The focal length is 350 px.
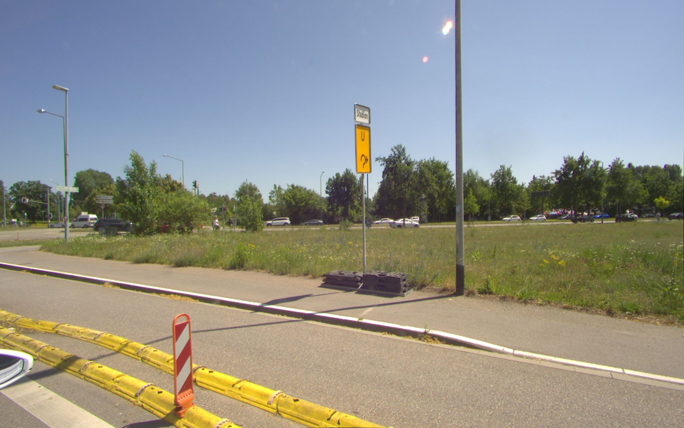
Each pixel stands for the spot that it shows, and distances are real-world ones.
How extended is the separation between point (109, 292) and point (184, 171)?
156ft

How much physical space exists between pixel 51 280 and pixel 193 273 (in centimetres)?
373

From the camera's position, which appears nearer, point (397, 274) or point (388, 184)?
point (397, 274)

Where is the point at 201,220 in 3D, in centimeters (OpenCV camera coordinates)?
(-1070, 2, 2660)

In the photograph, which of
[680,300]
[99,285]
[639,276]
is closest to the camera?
[680,300]

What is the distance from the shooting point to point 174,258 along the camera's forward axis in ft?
35.4

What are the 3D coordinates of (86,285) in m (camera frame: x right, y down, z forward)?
(-6.24, 1.53, 8.53)

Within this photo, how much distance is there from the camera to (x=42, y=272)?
10865 mm

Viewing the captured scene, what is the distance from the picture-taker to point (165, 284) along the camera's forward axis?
808cm

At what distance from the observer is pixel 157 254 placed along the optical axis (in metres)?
11.9

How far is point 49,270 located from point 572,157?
210 feet

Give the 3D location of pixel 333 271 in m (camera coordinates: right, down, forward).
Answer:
(-0.22, 1.22, 8.76)

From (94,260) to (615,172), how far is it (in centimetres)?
6994

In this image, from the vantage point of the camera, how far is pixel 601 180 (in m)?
51.7

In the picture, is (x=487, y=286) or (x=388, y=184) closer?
(x=487, y=286)

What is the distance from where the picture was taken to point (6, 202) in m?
77.9

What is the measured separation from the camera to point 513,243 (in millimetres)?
19152

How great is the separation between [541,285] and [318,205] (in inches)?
2653

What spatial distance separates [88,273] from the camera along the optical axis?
982 cm

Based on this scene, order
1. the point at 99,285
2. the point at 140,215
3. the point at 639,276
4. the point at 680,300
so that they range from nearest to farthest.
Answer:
the point at 680,300, the point at 639,276, the point at 99,285, the point at 140,215

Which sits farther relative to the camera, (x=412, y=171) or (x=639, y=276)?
(x=412, y=171)

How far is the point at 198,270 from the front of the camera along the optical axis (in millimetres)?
9857

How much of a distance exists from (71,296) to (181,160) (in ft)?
157
